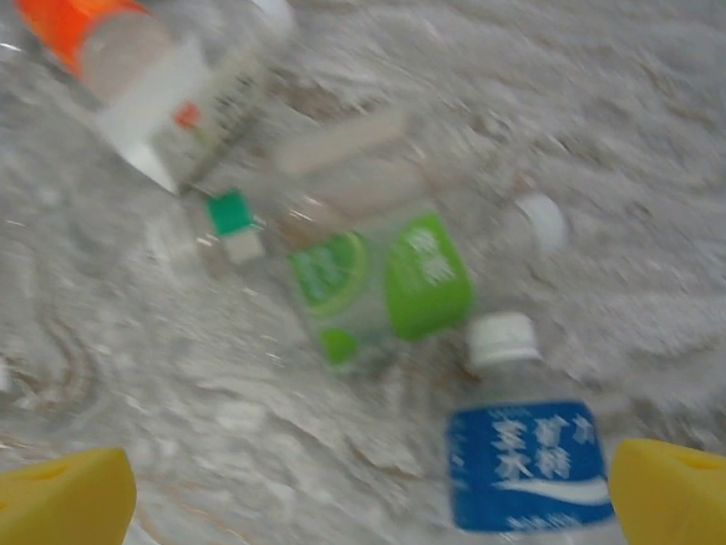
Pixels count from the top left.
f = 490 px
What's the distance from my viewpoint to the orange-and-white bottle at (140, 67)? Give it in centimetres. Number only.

27.2

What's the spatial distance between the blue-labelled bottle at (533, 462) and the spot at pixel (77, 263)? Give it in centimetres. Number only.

25.6

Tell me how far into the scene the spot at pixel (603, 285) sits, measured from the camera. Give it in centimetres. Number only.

27.6

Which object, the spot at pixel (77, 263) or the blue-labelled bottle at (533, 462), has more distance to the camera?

spot at pixel (77, 263)

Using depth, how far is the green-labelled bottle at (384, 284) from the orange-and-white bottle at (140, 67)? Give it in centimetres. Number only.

18.8

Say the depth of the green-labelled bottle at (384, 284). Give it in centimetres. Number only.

21.2

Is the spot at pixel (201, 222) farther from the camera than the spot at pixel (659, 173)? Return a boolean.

false

